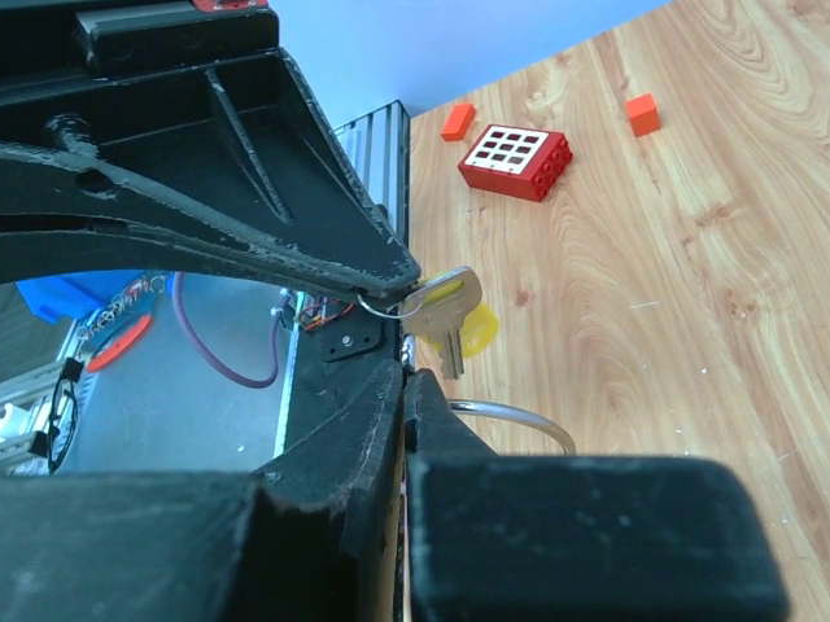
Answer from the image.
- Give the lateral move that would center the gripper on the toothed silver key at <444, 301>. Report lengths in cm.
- From here, 1.0 cm right.
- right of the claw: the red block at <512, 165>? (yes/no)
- yes
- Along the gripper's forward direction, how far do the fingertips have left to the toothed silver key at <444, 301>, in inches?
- 0.7 in forward.
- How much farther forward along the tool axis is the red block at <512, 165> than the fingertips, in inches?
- Roughly 14.8 in ahead of the tips.
